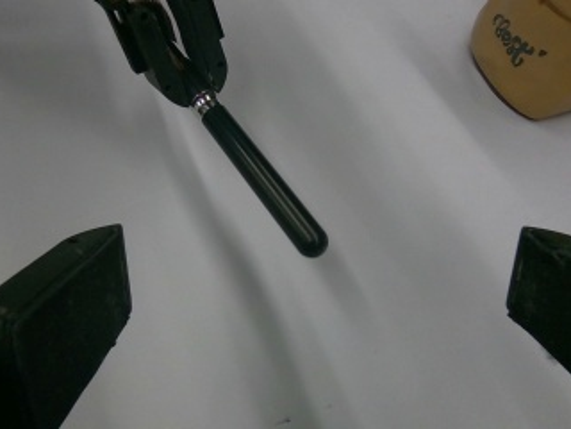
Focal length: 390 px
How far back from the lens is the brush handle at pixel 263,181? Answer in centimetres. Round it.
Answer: The depth is 15 centimetres.
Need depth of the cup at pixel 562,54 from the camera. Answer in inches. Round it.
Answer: Depth: 7 inches.
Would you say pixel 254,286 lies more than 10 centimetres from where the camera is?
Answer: Yes.
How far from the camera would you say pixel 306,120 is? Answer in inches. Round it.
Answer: Looks like 9 inches.
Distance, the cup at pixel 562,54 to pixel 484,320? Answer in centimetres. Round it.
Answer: They're about 13 centimetres apart.
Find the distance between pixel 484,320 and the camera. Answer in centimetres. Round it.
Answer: That's 17 centimetres.
